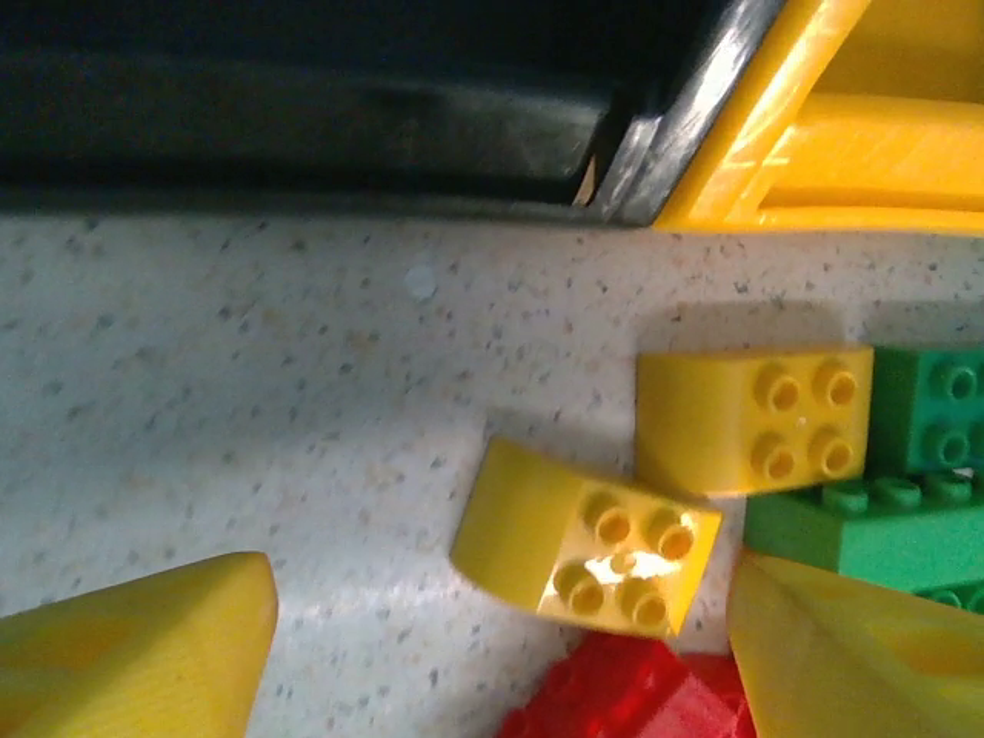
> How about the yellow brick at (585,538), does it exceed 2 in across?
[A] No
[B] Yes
[A]
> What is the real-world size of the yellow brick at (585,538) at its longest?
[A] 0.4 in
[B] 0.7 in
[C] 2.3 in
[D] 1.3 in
[C]
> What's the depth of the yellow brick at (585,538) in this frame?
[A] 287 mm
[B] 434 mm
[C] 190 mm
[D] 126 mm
[D]
